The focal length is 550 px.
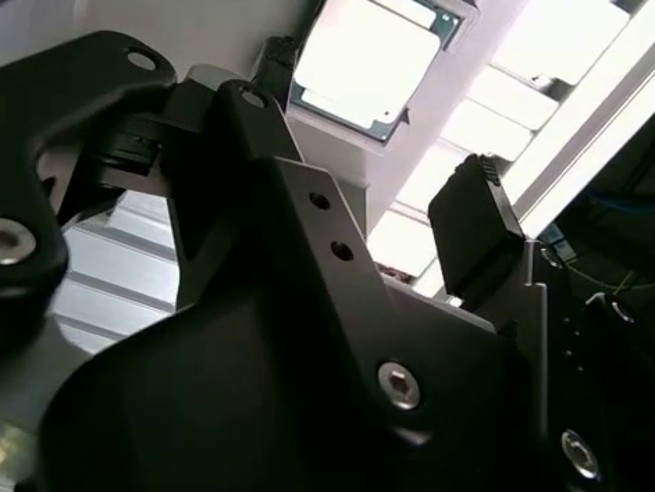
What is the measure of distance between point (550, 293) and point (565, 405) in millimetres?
32

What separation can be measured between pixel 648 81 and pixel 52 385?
0.23 metres

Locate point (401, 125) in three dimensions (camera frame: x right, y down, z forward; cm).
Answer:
(2.8, -4.6, 21.0)

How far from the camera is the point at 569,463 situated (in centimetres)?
7.3

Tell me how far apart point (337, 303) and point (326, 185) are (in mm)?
29

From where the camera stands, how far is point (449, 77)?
20.6cm

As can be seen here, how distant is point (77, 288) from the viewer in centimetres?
30.1

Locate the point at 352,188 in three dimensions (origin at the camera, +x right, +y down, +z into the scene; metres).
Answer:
(0.011, -0.025, 0.239)

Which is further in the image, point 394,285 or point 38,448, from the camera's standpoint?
point 394,285

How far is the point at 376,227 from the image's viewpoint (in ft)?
0.87

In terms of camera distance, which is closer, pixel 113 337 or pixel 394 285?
pixel 394 285

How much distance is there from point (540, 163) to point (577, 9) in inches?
2.64

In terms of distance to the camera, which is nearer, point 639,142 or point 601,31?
point 601,31

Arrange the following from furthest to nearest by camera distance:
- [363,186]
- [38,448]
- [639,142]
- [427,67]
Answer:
1. [639,142]
2. [363,186]
3. [427,67]
4. [38,448]

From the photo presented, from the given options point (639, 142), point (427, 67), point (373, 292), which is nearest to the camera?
point (373, 292)

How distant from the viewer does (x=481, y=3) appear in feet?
0.62

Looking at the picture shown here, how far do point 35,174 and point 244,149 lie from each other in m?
0.04

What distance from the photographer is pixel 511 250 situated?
0.13 meters

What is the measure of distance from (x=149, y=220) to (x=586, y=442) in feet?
0.76

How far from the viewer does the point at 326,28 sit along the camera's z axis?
183 mm

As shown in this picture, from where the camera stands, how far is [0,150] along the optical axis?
0.07 metres

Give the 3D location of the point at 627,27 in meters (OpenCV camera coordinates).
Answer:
(0.112, -0.081, 0.198)

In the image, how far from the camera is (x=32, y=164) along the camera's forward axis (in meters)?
0.07
